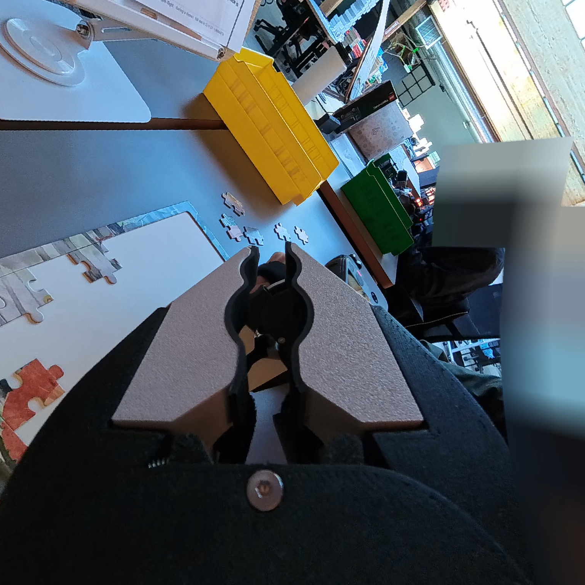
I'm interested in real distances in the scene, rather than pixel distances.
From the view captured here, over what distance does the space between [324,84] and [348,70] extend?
2966mm

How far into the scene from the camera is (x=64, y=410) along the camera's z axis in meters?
0.066

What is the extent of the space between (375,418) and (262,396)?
1.064 feet

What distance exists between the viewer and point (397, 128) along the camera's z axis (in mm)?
1521

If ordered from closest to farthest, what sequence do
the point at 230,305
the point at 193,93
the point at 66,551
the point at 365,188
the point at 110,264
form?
the point at 66,551 → the point at 230,305 → the point at 110,264 → the point at 193,93 → the point at 365,188

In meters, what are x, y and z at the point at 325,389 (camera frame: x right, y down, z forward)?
(0.007, 0.022, 0.072)

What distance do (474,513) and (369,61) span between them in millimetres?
1579

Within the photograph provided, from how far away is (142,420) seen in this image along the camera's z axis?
64 mm

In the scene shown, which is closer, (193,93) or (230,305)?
(230,305)

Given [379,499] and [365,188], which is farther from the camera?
[365,188]

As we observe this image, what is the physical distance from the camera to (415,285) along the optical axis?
1.250 metres

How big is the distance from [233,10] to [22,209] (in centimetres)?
30.8

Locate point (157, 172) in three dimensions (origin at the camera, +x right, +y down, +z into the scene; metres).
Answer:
(-0.175, -0.156, 0.380)

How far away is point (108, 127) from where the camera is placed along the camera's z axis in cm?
35.1

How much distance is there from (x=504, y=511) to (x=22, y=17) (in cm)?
52.4

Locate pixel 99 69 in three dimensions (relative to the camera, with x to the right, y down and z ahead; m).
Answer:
(-0.247, -0.287, 0.364)

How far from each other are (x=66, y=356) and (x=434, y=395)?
0.836 feet

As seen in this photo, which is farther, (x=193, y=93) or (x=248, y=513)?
(x=193, y=93)

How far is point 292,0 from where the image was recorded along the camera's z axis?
3.688 meters

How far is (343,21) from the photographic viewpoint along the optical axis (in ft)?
14.526

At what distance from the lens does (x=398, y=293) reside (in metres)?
1.278

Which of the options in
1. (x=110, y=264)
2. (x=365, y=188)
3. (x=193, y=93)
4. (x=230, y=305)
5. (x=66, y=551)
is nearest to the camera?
(x=66, y=551)

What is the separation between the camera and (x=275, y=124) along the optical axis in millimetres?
546
